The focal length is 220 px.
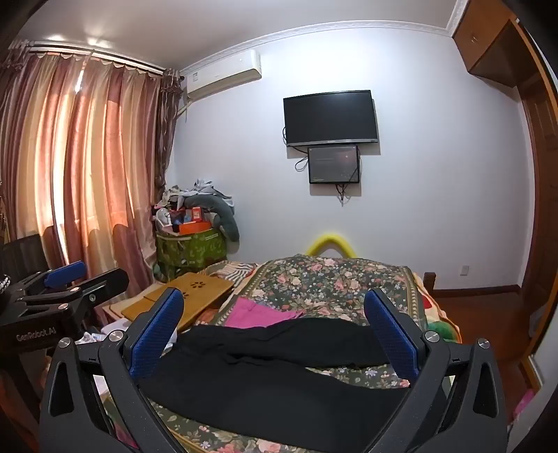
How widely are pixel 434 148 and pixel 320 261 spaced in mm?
1321

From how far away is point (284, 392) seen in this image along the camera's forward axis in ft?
1.02

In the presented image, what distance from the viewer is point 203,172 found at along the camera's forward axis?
6.851 feet

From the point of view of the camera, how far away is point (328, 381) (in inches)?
13.48

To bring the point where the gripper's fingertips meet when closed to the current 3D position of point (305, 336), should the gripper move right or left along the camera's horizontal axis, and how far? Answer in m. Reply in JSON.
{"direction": "right", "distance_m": 0.085}

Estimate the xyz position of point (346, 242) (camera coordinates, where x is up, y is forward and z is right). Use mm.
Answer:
(-91, 1694, 598)

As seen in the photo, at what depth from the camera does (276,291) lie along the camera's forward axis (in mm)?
897

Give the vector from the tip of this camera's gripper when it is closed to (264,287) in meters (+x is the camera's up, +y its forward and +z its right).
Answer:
(-0.208, 0.791, -0.040)

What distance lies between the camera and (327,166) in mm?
1555

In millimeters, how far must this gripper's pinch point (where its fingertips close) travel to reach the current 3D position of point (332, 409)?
318

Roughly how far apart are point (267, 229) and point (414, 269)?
1.36 meters

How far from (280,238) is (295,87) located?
4.460 feet

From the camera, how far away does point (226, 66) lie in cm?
159.8

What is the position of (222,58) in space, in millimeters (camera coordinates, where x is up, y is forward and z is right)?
(1827, 1683, -538)

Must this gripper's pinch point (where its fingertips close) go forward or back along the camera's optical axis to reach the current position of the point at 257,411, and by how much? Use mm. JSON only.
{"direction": "forward", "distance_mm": 133}

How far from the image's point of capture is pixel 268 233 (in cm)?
194.9

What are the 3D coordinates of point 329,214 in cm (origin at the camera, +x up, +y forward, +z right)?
(13.3, 170.3, 45.7)

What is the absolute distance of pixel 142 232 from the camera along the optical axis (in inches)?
69.96

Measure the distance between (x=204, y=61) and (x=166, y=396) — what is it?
272.0 centimetres

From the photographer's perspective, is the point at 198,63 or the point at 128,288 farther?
the point at 198,63

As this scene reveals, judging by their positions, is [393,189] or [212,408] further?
[393,189]

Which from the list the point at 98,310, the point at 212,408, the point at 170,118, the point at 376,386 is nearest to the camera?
the point at 212,408

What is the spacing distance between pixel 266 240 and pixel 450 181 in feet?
5.59

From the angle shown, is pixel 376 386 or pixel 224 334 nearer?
pixel 376 386

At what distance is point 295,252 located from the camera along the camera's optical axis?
1.88m

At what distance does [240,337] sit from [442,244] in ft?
5.62

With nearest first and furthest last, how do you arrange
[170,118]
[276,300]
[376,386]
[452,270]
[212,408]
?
[212,408]
[376,386]
[276,300]
[452,270]
[170,118]
